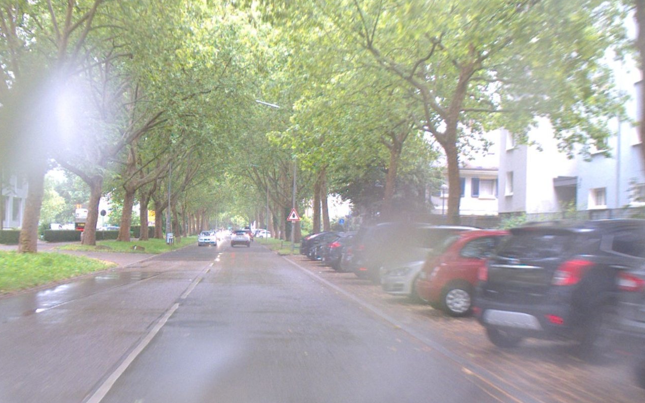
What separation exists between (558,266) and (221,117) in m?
38.8

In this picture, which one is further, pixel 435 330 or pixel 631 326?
pixel 435 330

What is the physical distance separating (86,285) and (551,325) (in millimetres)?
17248

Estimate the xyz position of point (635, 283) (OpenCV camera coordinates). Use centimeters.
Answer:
(282, 71, 758)

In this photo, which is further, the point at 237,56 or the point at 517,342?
the point at 237,56

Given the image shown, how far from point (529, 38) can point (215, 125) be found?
28.7 meters

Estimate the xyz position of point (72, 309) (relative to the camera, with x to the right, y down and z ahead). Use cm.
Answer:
(-510, 209, 1633)

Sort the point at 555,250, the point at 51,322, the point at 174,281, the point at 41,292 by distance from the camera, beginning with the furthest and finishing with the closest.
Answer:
the point at 174,281 → the point at 41,292 → the point at 51,322 → the point at 555,250

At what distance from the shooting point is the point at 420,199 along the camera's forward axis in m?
63.4

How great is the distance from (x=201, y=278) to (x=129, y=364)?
17493 mm

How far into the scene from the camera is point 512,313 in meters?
10.2

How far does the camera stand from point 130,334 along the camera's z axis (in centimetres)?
1227

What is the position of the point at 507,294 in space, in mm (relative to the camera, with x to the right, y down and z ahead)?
(2258, 1088, 10153)

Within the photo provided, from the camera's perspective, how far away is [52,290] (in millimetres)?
22106

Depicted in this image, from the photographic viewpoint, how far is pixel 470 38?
19737mm

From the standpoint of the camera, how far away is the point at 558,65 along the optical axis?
2199 centimetres

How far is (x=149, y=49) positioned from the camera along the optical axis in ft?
115

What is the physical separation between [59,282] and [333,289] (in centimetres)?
812

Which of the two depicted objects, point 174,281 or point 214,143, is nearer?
point 174,281

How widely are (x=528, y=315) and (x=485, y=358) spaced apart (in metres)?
0.75

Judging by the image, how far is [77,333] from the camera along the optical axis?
40.8 feet

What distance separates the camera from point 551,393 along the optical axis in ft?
26.4

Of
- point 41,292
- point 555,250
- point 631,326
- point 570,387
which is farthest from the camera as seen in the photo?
point 41,292
